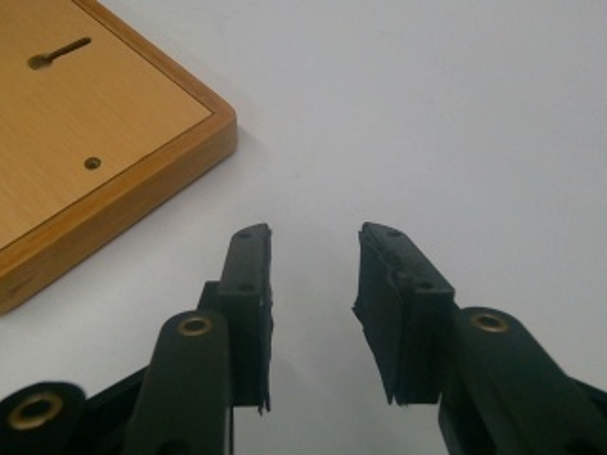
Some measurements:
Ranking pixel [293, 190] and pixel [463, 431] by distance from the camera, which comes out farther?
Pixel [293, 190]
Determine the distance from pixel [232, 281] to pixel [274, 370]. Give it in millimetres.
75 millimetres
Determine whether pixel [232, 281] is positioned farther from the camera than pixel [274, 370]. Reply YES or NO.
NO
